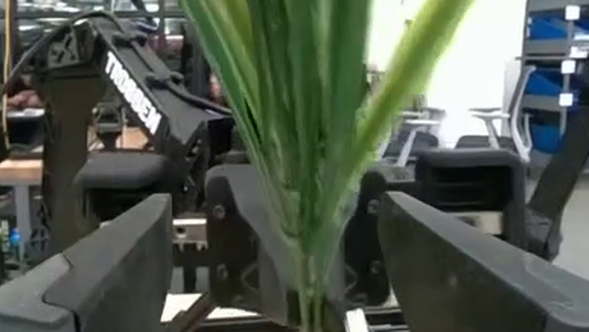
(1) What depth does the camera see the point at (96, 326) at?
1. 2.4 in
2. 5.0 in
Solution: 1
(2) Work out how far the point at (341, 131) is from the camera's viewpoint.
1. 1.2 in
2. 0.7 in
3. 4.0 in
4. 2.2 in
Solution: 3
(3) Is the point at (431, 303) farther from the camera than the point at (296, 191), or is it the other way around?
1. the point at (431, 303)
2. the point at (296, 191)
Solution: 2
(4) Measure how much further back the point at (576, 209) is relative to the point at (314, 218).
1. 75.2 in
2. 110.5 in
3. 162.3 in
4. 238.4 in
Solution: 3
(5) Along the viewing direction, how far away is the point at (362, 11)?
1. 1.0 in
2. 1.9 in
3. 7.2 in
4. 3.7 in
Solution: 4
